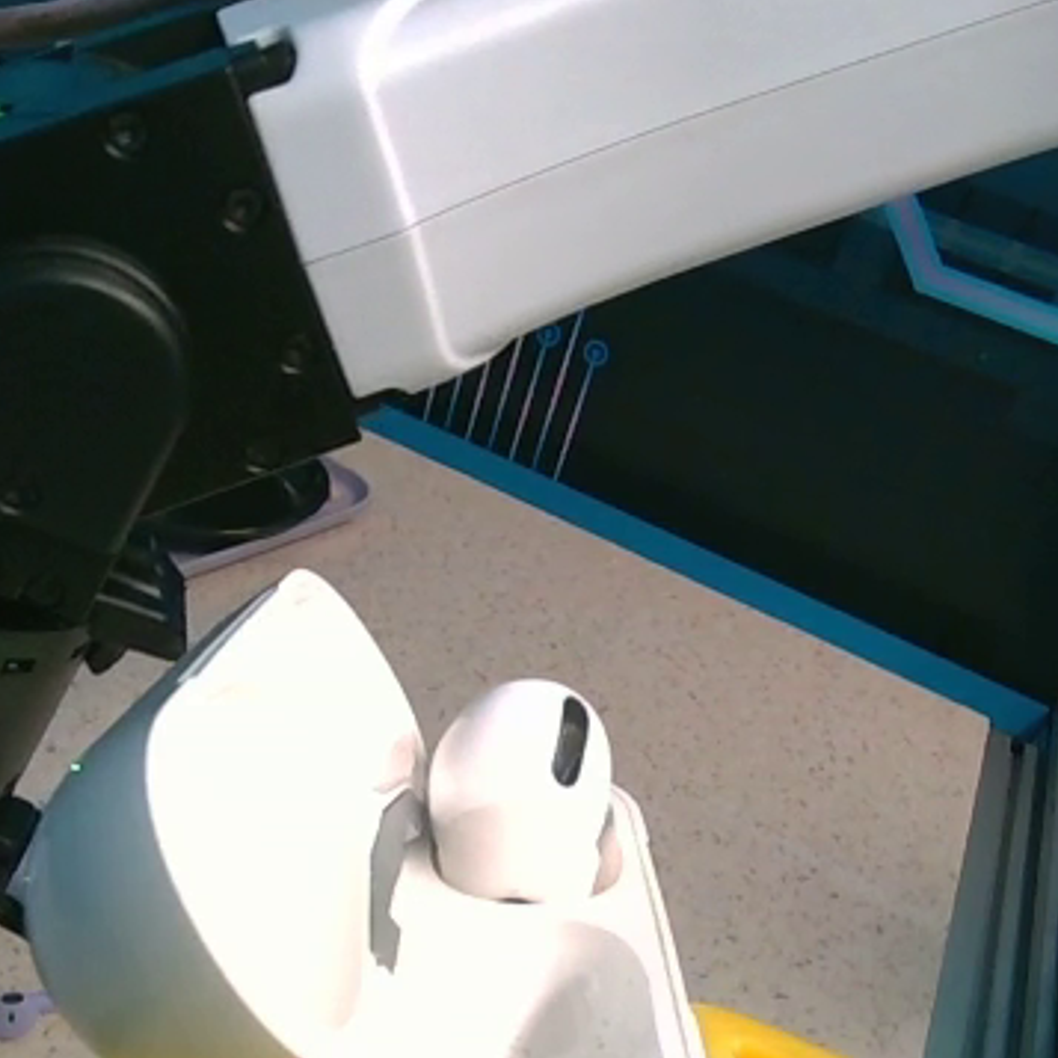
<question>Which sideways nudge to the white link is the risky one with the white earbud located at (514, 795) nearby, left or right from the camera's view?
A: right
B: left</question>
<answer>B</answer>
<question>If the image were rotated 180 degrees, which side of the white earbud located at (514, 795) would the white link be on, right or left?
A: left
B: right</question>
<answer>A</answer>
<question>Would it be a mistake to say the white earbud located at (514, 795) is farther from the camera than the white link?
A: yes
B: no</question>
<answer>A</answer>
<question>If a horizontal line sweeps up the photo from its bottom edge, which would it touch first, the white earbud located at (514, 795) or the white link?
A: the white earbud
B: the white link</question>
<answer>A</answer>
